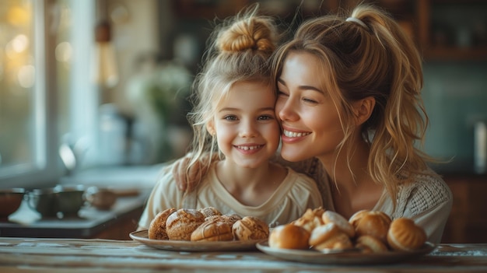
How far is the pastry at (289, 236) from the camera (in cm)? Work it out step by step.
Endpoints: (269, 236), (309, 238)
Physical size ≈ 5.0 cm
Apparent size = √((309 − 269)² + (238 − 236)²) = 40 px
Focal length ≈ 990 px
Distance = focal length × physical size ÷ apparent size = 990 × 5.0 ÷ 40 = 123.8 cm
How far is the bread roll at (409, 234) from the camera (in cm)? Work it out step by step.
Endpoints: (386, 236), (427, 236)
Physical size ≈ 5.0 cm
Apparent size = 427 − 386 = 41 px
Distance = focal length × physical size ÷ apparent size = 990 × 5.0 ÷ 41 = 120.7 cm
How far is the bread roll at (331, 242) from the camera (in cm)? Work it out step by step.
Endpoints: (313, 246), (351, 241)
Physical size ≈ 4.7 cm
Apparent size = √((351 − 313)² + (246 − 241)²) = 38 px
Distance = focal length × physical size ÷ apparent size = 990 × 4.7 ÷ 38 = 122.4 cm
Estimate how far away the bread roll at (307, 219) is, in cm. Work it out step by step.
Endpoints: (290, 223), (325, 210)
Physical size ≈ 4.7 cm
Apparent size = √((325 − 290)² + (223 − 210)²) = 37 px
Distance = focal length × physical size ÷ apparent size = 990 × 4.7 ÷ 37 = 125.8 cm
